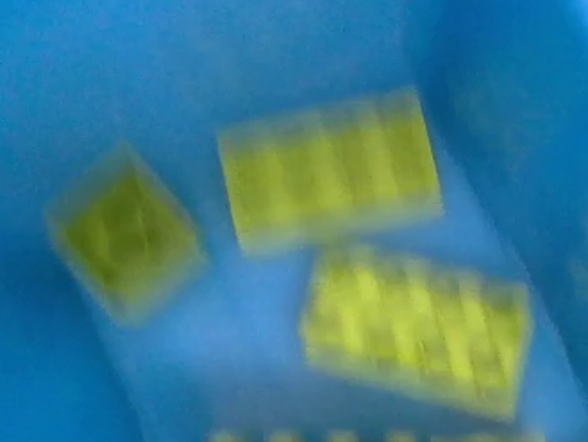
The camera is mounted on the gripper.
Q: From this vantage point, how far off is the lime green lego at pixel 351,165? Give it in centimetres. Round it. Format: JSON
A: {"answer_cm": 22}
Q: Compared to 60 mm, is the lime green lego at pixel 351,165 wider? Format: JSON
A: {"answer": false}
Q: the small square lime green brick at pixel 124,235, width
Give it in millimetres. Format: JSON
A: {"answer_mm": 38}
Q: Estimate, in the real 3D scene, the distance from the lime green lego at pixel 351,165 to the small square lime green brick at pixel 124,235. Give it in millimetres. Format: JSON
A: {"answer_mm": 72}
